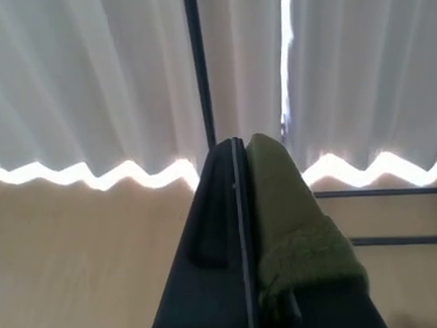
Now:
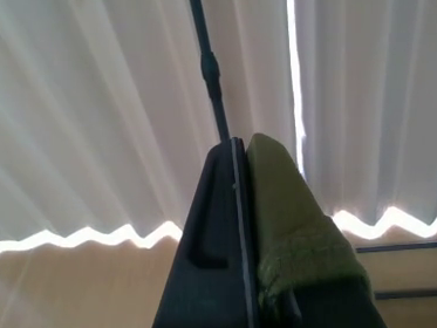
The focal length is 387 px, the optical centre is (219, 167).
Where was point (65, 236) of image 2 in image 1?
[9, 170]
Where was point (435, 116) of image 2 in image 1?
out of view
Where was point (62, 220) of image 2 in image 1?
[9, 154]
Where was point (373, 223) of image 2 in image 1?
[363, 167]
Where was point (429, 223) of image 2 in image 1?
[426, 168]
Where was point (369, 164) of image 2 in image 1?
[365, 87]
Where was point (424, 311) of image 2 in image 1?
[417, 260]
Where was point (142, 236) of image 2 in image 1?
[97, 175]
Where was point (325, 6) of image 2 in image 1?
out of view
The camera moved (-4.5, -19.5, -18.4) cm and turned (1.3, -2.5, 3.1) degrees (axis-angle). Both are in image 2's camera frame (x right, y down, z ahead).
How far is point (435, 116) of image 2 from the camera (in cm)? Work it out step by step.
Match in image 1: out of view, so can't triangulate
Depth by eye ≈ 101.9 cm
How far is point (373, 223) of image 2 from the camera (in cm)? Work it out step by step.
Match in image 1: (363, 167)
Lens distortion: small
With the camera's turn undone = (363, 167) rotated by (-1.3, 2.5, -3.1) degrees = (383, 167)
Parallax in y = 167 − 223 = -56 px
Pixels from centre = 167 − 167 = 0 px
Depth = (focal length × move down − pixels from centre × move ahead) / parallax = (387 × (-19.5) − 0 × (-18.4)) / (-56) = (-7546.5 − 0) / (-56) = -7546.5 / (-56) = 134.8 cm
